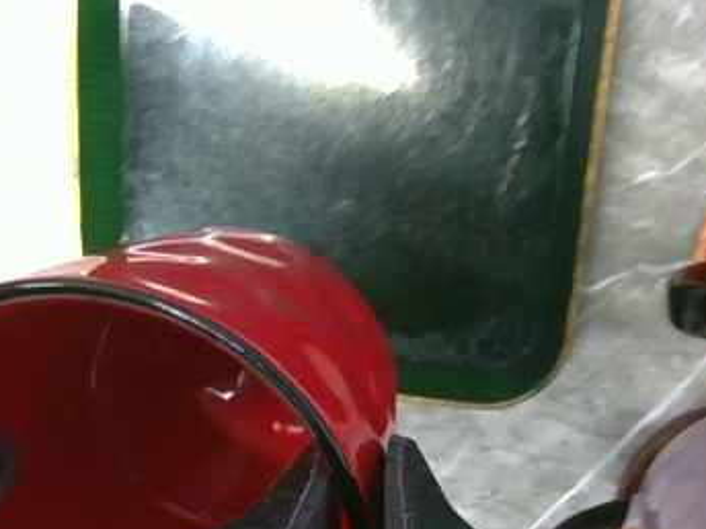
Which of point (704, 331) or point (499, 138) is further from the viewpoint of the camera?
point (499, 138)

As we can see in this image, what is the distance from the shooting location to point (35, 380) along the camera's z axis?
0.165m

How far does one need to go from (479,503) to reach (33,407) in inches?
7.82

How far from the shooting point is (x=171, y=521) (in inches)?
7.16

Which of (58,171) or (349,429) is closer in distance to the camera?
(349,429)

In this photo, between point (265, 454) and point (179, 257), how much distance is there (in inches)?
2.34

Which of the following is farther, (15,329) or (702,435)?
(702,435)

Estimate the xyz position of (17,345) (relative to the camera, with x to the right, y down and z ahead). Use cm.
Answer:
(-6.5, 1.6, 15.7)

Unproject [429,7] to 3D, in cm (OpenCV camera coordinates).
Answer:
(2.7, -8.8, 28.7)

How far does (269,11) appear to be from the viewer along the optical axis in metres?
0.297

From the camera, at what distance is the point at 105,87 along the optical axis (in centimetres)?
30.6

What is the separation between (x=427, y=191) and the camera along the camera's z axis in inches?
11.64

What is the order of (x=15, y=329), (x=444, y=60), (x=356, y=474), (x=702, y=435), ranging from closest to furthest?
(x=356, y=474) → (x=15, y=329) → (x=702, y=435) → (x=444, y=60)

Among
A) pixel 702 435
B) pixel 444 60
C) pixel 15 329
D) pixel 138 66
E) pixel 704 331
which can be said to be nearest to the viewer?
pixel 15 329

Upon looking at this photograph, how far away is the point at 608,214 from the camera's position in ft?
0.947

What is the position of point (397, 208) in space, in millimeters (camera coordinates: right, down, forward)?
(16, -20, 299)

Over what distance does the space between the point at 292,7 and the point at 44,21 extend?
3.75 inches

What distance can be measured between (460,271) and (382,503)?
0.199 metres

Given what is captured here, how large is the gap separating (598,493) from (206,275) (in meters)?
0.219

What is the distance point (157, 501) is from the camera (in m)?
0.184

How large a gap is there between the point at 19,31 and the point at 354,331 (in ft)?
0.732

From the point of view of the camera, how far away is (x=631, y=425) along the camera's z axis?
298 millimetres

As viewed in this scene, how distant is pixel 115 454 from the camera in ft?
0.601
